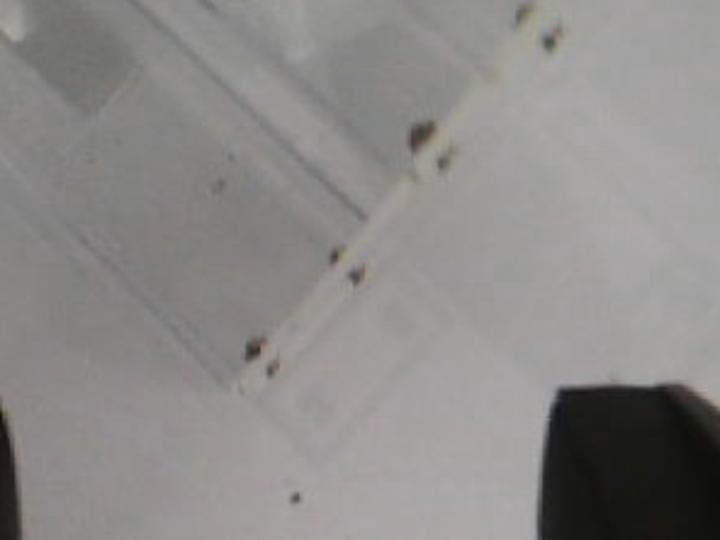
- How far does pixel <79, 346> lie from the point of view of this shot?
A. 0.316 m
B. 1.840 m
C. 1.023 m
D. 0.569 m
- A.
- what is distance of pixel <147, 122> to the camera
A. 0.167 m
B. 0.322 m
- B.
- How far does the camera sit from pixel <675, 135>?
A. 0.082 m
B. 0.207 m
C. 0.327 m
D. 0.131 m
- C.
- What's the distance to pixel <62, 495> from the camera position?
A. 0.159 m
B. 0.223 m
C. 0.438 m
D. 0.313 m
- D.
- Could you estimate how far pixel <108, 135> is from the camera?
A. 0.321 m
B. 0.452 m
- A.
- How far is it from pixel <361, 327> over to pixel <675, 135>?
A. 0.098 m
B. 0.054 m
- A.
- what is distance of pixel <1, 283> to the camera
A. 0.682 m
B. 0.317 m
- B.
